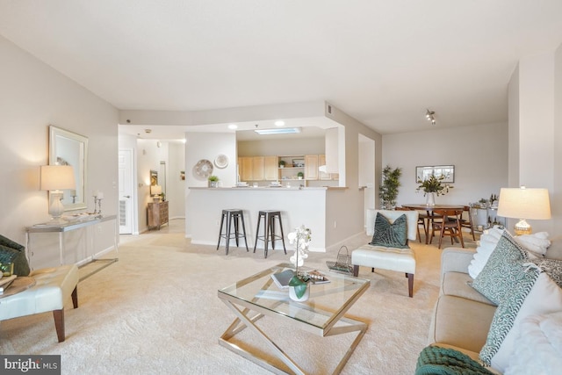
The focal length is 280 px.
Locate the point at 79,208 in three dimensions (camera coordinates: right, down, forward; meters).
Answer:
(-2.84, 0.30, 3.90)

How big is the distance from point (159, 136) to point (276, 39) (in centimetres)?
450

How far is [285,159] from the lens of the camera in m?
8.02

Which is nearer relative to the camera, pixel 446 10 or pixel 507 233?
pixel 507 233

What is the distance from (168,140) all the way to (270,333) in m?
6.70

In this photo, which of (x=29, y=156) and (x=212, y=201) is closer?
(x=29, y=156)

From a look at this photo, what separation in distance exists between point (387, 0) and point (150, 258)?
4.24m

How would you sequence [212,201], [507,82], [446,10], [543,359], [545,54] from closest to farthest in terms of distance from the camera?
[543,359]
[446,10]
[545,54]
[507,82]
[212,201]

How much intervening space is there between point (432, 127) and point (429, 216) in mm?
2663

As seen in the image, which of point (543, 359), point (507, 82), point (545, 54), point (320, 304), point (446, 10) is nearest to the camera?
point (543, 359)

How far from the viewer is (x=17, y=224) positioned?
2.88 m

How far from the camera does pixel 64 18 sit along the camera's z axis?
234 centimetres

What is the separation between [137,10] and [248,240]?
3603 millimetres

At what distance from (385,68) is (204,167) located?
4.08m

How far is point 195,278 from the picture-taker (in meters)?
3.25

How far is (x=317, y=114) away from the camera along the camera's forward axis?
14.9ft

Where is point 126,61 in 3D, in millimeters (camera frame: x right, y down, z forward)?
(-1740, -1419, 3107)

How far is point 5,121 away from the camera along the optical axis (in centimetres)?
273

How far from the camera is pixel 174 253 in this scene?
4488mm

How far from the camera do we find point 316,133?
7.20m

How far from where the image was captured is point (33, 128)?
10.1ft

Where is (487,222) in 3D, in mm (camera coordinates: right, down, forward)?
(4707, 799, 6301)

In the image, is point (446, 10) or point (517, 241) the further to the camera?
point (446, 10)
